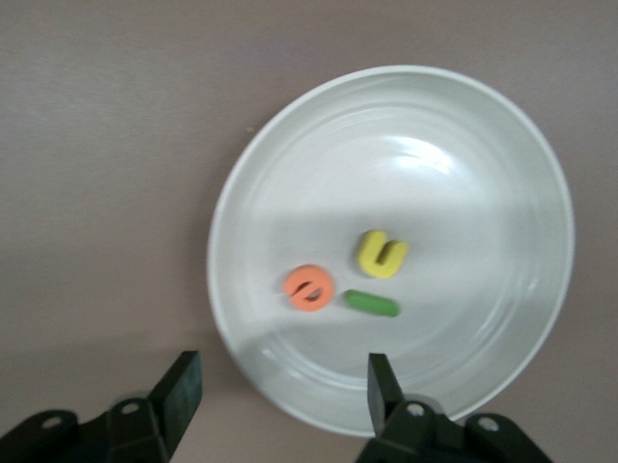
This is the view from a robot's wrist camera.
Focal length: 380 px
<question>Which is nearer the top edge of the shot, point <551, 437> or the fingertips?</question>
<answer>the fingertips</answer>
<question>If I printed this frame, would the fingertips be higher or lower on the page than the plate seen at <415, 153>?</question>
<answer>lower</answer>
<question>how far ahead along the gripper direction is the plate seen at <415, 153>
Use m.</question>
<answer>0.05 m</answer>
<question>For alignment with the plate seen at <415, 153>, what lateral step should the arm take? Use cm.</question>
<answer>7 cm to the right</answer>
